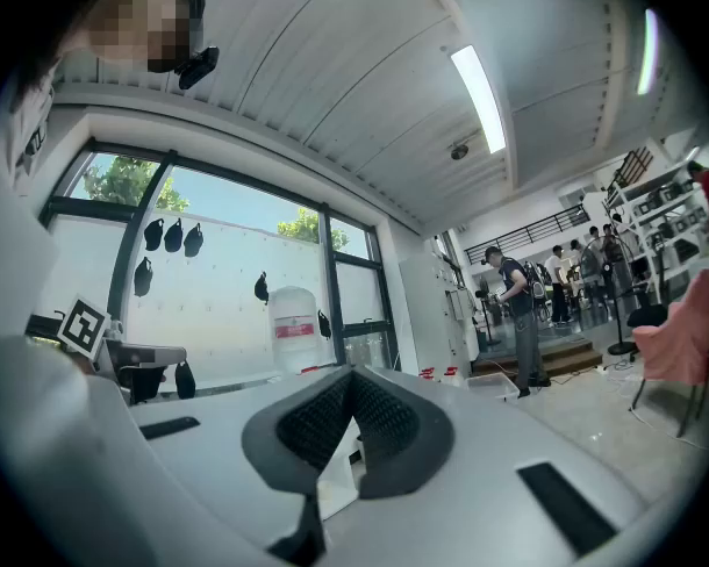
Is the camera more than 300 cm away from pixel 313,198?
no
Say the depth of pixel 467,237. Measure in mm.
5007 mm
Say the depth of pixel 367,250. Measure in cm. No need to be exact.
259 cm
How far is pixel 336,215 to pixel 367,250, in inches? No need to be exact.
27 in
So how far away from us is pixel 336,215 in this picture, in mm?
2231 mm
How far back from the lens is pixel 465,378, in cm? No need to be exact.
196 cm
